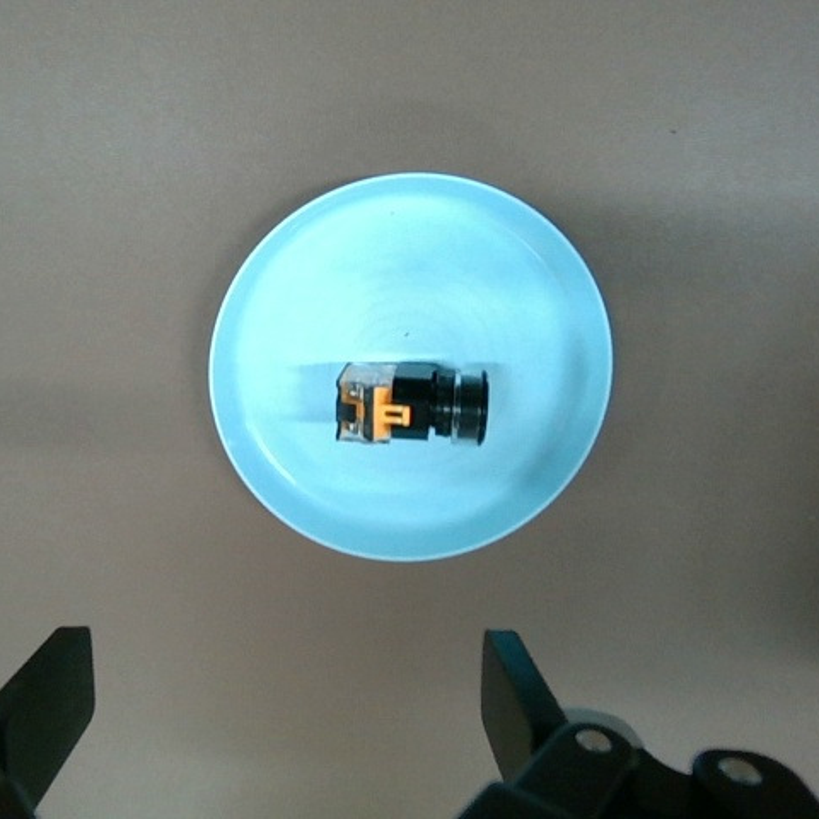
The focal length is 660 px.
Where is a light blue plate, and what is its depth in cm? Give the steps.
Pixel: (435, 268)
Endpoints: (210, 367), (611, 367)
Size in the image = 611 − 210 = 401 px
Physical size ≈ 18.5 cm
Depth = focal length × physical size / size in the image = 660 × 18.5 / 401 = 30.4 cm
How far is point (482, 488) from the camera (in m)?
0.340
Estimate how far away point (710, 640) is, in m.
0.374
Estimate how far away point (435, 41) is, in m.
0.277
